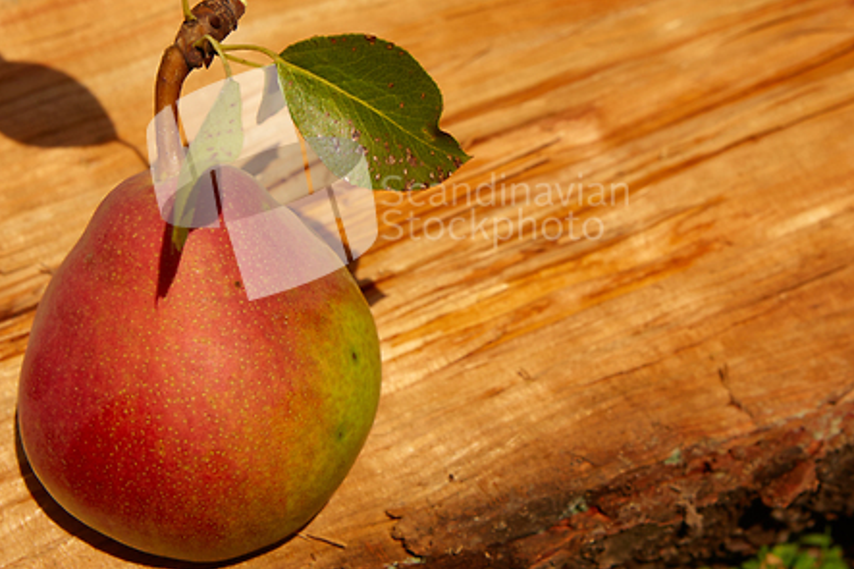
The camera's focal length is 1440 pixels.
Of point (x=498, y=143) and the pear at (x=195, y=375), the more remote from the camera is point (x=498, y=143).
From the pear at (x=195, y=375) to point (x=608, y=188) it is 15 centimeters.
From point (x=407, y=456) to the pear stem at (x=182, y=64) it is 12 centimeters.
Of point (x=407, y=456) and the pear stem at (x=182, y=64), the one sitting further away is point (x=407, y=456).
